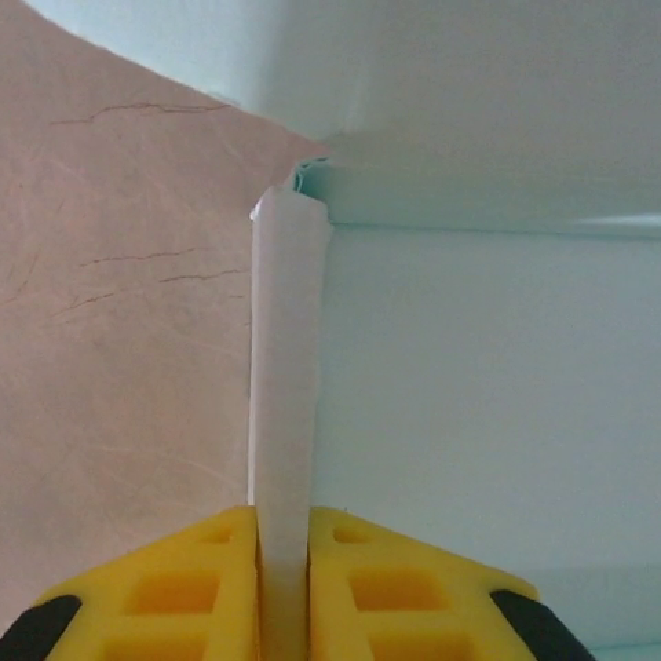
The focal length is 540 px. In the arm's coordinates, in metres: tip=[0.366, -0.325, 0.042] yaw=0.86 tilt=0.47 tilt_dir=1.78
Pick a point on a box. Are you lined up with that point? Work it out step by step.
Box: pixel (489, 288)
Spot straight below the gripper: (252, 492)
Gap right in the image ≈ 0.052 m
Gap up in the image ≈ 0.042 m
Image right, in the arm's axes = (cos(yaw), sin(yaw)) = (cos(0.86), sin(0.86)) = (0.652, 0.758)
Image up, in the arm's axes = (-sin(yaw), cos(yaw)) = (-0.758, 0.652)
Move = gap right × image right + gap up × image up = 0.052 × (0.652, 0.758) + 0.042 × (-0.758, 0.652) = (0.002, 0.067) m
New position = tip + move = (0.366, -0.325) + (0.002, 0.067) = (0.368, -0.258) m
Distance to move = √(0.002² + 0.067²) = 0.067 m
Lined up (within 0.02 m)? 0.067 ≥ 0.02, so no
